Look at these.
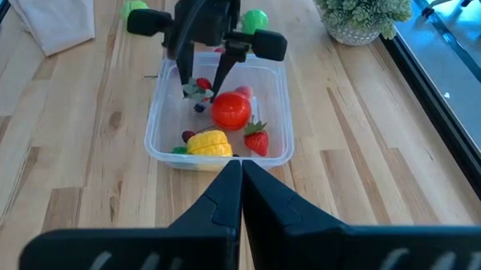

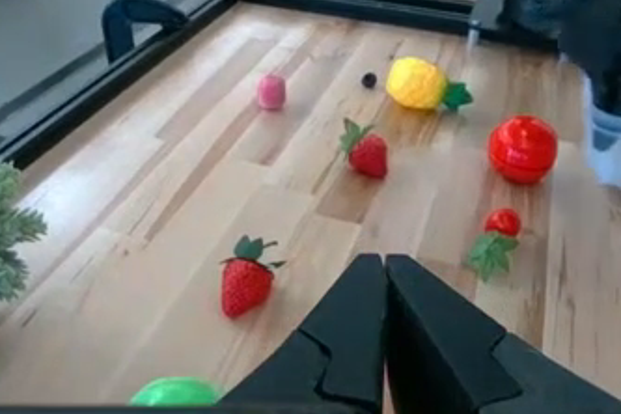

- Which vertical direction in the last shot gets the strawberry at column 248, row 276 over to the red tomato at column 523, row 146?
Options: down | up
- up
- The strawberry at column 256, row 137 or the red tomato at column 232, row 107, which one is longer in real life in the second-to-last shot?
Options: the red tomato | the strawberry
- the red tomato
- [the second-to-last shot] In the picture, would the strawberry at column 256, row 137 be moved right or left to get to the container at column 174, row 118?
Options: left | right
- left
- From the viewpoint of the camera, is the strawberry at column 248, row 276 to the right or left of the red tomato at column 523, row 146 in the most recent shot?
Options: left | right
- left
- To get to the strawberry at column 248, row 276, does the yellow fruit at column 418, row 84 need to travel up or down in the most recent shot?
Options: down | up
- down
